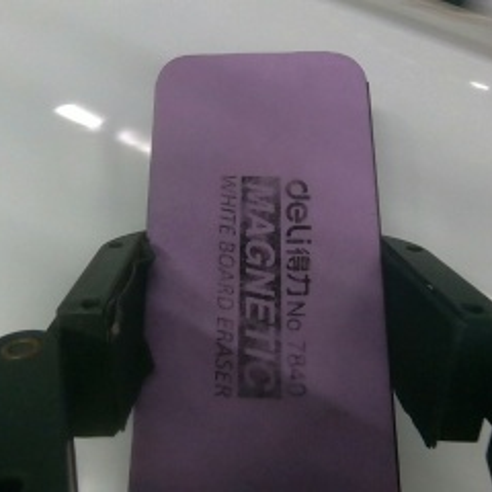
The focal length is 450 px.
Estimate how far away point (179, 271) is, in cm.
8.5
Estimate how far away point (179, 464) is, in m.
0.077
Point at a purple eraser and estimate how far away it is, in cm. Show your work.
Position in the image: (265, 413)
Edges: (150, 272), (380, 272)
Apparent size = 380 - 150 = 230 px
Real size ≈ 4.3 cm
Depth = focal length * real size / apparent size = 450 * 4.3 / 230 = 8.4 cm
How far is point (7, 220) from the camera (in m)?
0.127
